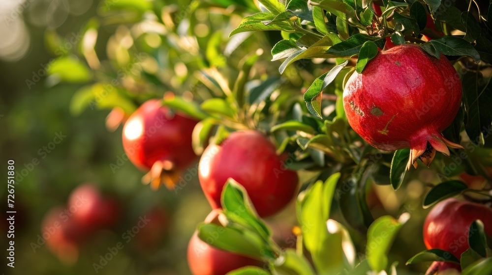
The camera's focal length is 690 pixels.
gripper aperture needed for the blurred pomegranate @ (159, 142)? Tell me briefly. Answer: The blurred pomegranate @ (159, 142): about 8.5 cm.
What's the biggest dimension of the green leaf @ (235, 241)? Tell me briefly. Answer: It's 6.8 cm long.
Before I pick it up, is the green leaf @ (235, 241) wider than 3 cm? Answer: No.
Identify whichever of the pomegranate calyx @ (429, 148) and the blurred pomegranate @ (159, 142) lies farther from the camera. Tell me briefly. Answer: The farther one is the blurred pomegranate.
Let's figure out how wide the pomegranate @ (404, 102) is. Tell me briefly. Answer: 9.2 cm, roughly.
